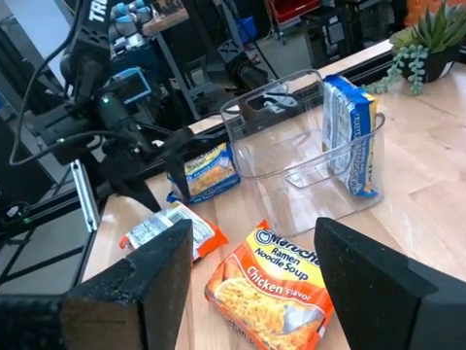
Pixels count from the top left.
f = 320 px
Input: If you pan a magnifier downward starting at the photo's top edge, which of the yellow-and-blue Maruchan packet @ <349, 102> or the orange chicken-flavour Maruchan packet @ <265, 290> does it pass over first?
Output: The yellow-and-blue Maruchan packet
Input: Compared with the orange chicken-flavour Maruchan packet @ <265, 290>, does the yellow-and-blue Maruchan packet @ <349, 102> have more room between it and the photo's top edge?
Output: No
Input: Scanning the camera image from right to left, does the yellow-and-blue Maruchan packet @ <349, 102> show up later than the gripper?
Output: No
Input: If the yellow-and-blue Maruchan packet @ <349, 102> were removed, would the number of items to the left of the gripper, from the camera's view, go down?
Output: No
